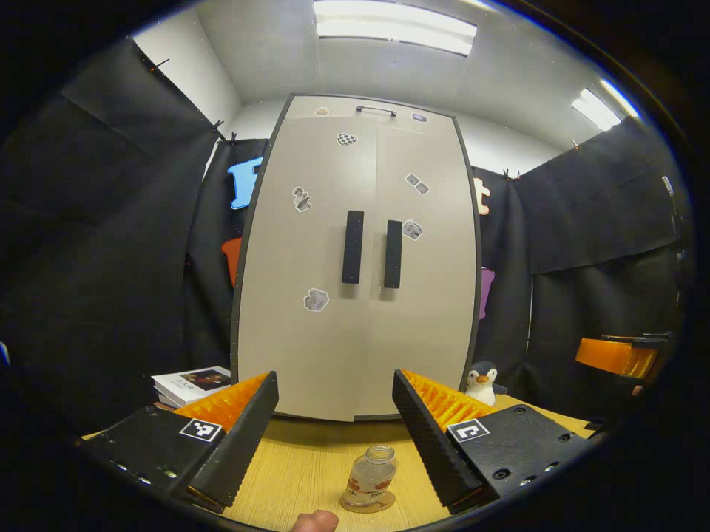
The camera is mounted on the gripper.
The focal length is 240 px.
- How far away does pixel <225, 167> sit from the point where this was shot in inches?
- 23.8 inches
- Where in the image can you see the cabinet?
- <353, 295>
